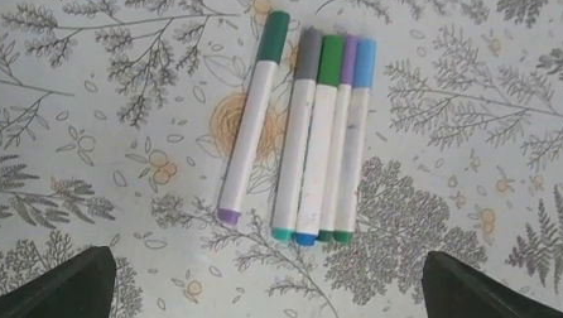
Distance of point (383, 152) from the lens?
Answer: Around 33.9cm.
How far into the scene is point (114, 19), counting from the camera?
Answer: It's 28.7cm away.
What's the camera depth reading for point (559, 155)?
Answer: Around 39.3cm.
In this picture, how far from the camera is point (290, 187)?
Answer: Depth: 30.4cm.
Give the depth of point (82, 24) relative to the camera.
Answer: It's about 28.1cm away.
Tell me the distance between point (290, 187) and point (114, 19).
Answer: They're about 12.9cm apart.
